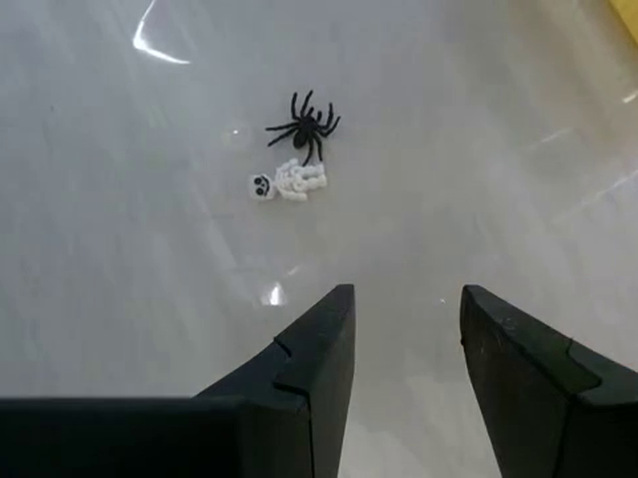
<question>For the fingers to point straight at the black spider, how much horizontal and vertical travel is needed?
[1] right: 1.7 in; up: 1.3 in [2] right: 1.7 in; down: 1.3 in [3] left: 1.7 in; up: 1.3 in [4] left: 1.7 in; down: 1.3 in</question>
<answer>3</answer>
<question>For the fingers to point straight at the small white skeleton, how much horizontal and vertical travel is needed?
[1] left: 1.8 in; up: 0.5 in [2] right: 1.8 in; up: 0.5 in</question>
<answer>1</answer>
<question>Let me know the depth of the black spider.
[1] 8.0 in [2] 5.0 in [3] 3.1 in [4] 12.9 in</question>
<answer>1</answer>
